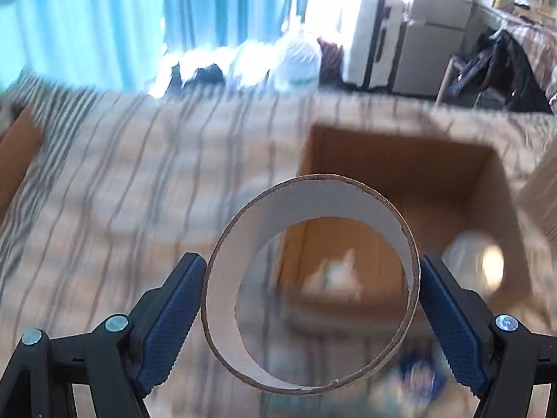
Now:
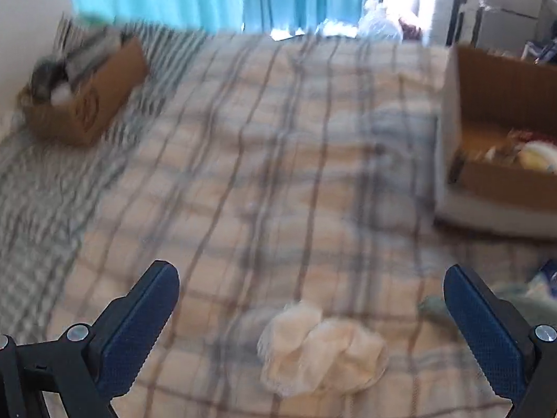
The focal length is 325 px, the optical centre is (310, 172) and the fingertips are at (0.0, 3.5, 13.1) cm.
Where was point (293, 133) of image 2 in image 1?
[154, 224]
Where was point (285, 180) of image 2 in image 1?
[145, 276]
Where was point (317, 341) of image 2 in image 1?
out of view
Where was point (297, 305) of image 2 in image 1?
[152, 401]
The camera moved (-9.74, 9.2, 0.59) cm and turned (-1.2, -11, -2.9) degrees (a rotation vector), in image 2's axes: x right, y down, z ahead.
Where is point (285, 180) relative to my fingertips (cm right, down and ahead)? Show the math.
In image 1: (145, 276)
Lens distortion: too large to triangulate
Estimated depth ≈ 33.2 cm
Right of the camera = (x − centre x) × depth ÷ focal length = (285 − 310) × 33.2 ÷ 325 = -2.6 cm
Down from the camera = (y − centre y) × depth ÷ focal length = (180 − 172) × 33.2 ÷ 325 = 0.8 cm
Offset = (right, down, depth) − fingertips = (-2.6, 0.8, 33.2) − (0.0, 3.5, 13.1) = (-2.6, -2.7, 20.1) cm
Between the fingers? no
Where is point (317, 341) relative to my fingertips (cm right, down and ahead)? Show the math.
In image 1: out of view, so can't triangulate
Estimated depth ≈ 19.0 cm
Right of the camera ≈ 0.5 cm
Down from the camera ≈ 11.0 cm
Offset = (right, down, depth) − fingertips = (0.5, 11.0, 19.0) − (0.0, 3.5, 13.1) = (0.5, 7.5, 5.9) cm
Between the fingers? no
